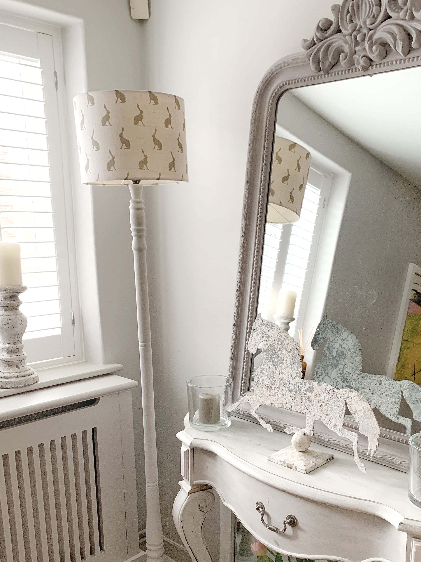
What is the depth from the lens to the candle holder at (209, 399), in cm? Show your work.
Edges: (209, 374), (209, 431)
Real span parallel to the image plane: about 16.7 cm
Span in pixels = 431 - 374 = 57 px
Focal length: about 560 px
Depth = focal length * real span / span in pixels = 560 * 16.7 / 57 = 164.1 cm
